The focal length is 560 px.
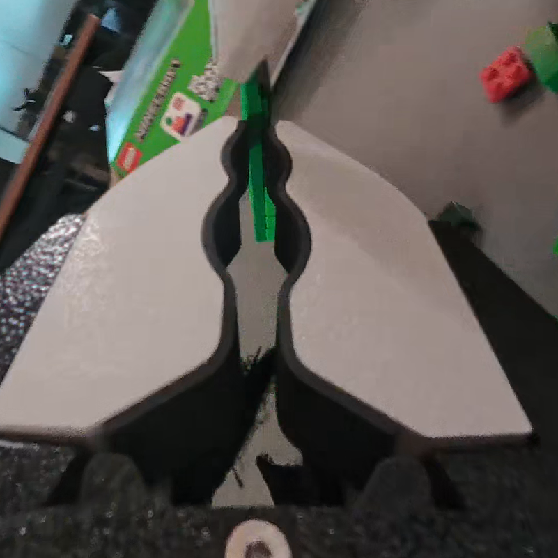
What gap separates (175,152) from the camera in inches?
4.27

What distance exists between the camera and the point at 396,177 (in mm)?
239

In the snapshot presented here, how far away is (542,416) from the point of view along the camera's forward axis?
72 mm

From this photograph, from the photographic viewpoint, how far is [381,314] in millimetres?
81

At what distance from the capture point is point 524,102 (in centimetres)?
19.1

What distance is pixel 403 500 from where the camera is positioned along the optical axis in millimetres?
63

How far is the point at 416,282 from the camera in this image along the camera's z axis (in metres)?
0.086

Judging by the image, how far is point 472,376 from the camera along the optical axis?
0.075m

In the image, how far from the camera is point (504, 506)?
6.4 centimetres
